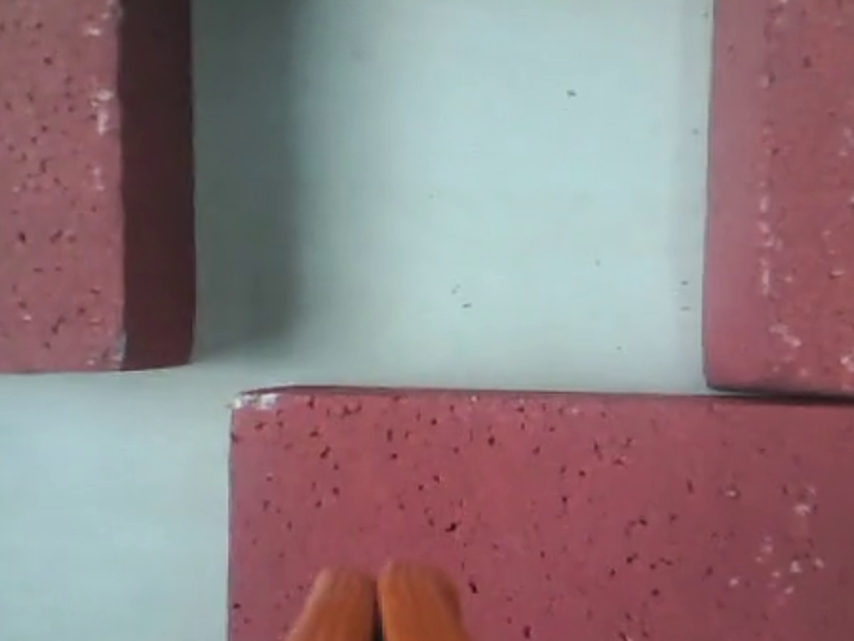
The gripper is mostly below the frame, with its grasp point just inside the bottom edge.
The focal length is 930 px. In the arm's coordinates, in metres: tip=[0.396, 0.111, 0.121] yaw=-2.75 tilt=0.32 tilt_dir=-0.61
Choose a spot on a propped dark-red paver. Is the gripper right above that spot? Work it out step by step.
Propped dark-red paver: at (737, 596)
Going straight down, the gripper lands at: (445, 496)
Gap right in the image ~ 0.062 m
Gap up in the image ~ -0.018 m
Image right, in the arm's axes = (cos(yaw), sin(yaw)) = (cos(-2.75), sin(-2.75)) = (-0.924, -0.382)
Image up, in the arm's axes = (-sin(yaw), cos(yaw)) = (0.382, -0.924)
Move = gap right * image right + gap up * image up = 0.062 * (-0.924, -0.382) + (-0.018) * (0.382, -0.924) = (-0.064, -0.007) m
New position = tip + move = (0.396, 0.111) + (-0.064, -0.007) = (0.332, 0.104) m
Length of the move = sqrt((-0.064)**2 + (-0.007)**2) = 0.064 m
Lined up (within 0.02 m)? 0.064 >= 0.02, so no
